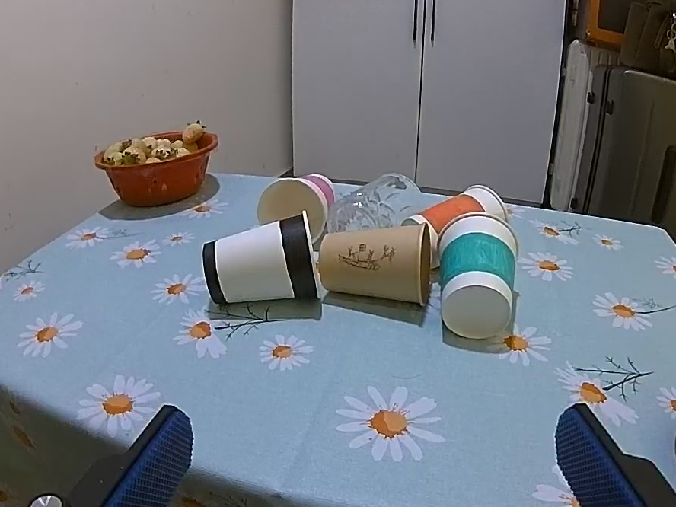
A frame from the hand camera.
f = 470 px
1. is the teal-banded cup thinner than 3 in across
yes
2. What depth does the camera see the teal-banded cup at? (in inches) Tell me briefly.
From the lens, the teal-banded cup is about 14.2 in away.
